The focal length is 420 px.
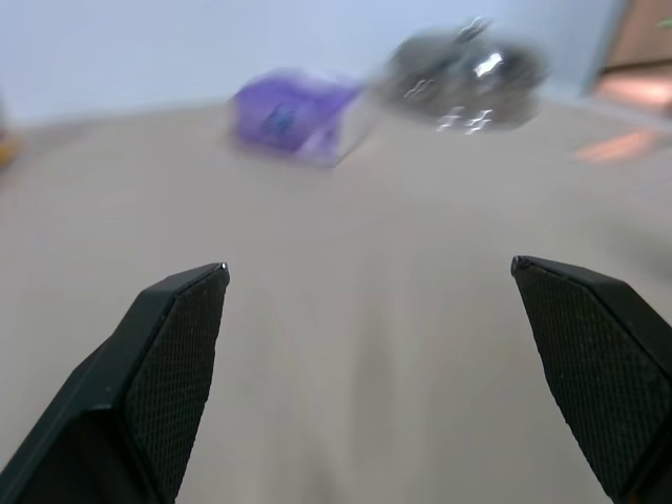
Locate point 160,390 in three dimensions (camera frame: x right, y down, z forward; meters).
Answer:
(-0.028, 0.022, 0.065)

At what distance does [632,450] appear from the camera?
0.204 ft

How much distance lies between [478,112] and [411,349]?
423 millimetres

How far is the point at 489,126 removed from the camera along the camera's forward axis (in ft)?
1.87

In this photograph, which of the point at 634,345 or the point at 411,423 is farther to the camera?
the point at 411,423

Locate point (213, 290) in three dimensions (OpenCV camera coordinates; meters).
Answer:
(-0.027, 0.008, 0.093)

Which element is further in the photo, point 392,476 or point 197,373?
point 392,476

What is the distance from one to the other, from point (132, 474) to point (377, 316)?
215 mm

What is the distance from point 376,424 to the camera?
204 millimetres

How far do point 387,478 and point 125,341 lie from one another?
156mm

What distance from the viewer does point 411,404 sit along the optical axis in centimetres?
21.2

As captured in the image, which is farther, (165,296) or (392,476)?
(392,476)

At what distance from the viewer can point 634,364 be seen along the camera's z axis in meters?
0.06

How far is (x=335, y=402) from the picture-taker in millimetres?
214

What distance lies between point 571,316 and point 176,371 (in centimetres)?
7.3

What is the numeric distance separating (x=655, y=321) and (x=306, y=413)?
0.17 meters

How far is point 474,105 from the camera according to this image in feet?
1.80

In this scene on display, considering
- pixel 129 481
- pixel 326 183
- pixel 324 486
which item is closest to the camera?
pixel 129 481

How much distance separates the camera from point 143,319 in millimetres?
69

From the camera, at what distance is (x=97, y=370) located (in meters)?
0.06

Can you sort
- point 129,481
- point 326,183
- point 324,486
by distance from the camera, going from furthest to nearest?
point 326,183 → point 324,486 → point 129,481

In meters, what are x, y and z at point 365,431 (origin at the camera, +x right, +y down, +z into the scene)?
(0.015, 0.087, 0.202)

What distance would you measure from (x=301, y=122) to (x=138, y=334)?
0.38 metres
